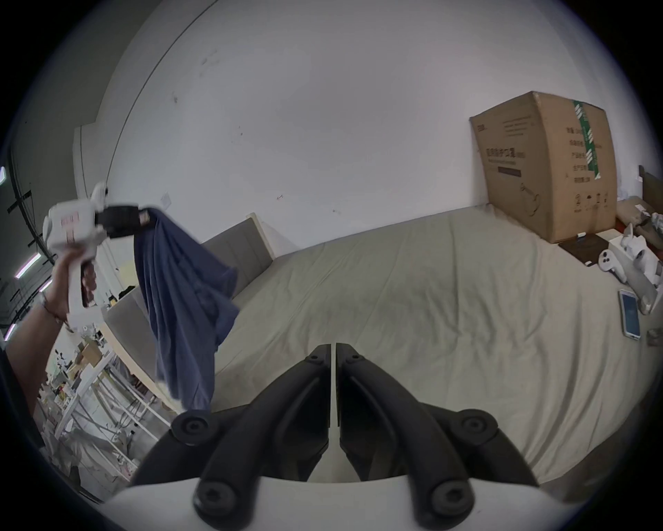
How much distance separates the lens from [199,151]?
1.213 meters

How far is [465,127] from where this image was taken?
0.724 meters

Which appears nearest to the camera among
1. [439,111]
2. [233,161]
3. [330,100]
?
[439,111]

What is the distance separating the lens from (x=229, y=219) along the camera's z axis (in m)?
1.450

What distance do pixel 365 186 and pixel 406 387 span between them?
1032mm

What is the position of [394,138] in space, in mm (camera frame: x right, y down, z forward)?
(341, -691, 887)

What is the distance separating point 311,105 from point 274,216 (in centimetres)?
78.4

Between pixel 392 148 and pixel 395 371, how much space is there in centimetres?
105.2

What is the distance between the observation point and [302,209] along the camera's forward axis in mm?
1247

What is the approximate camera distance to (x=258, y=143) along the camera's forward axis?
1.088 meters

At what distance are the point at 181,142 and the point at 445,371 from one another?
2238 mm

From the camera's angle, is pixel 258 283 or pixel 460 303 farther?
pixel 258 283

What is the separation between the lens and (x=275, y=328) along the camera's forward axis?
1.994 ft

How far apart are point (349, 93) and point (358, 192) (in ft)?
1.983

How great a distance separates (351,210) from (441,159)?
61.2 cm

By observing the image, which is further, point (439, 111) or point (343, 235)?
point (343, 235)

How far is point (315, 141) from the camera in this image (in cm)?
100.8

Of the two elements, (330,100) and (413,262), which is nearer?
(413,262)

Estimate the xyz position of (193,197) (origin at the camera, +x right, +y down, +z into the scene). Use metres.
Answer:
(-1.276, -0.627, 1.452)

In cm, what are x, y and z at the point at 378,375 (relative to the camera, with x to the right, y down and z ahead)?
(2.1, 4.8, 7.5)

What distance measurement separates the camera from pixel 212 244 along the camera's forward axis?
0.978 meters

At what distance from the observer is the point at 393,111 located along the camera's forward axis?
0.808m

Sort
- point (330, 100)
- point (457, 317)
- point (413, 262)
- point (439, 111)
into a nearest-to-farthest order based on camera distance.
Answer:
1. point (457, 317)
2. point (413, 262)
3. point (439, 111)
4. point (330, 100)
